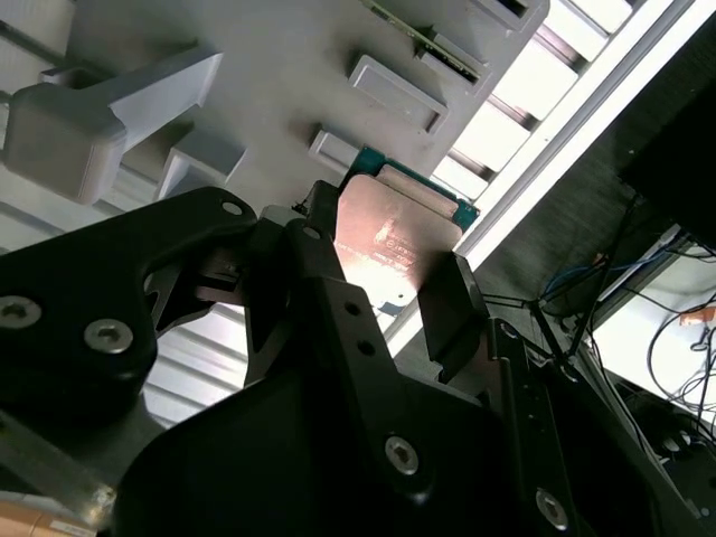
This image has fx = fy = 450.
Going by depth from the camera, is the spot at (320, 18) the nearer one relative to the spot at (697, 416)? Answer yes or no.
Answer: Yes.
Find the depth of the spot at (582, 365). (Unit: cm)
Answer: 109.1 centimeters.
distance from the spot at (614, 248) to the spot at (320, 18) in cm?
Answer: 121.5 centimeters.
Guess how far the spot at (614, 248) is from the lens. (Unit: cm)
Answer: 120.6 centimeters.
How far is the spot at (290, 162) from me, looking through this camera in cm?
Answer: 28.0 centimeters.
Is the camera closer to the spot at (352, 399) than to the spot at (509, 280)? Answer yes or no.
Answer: Yes.
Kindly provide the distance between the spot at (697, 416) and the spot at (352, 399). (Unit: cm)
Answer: 197.9 centimeters.
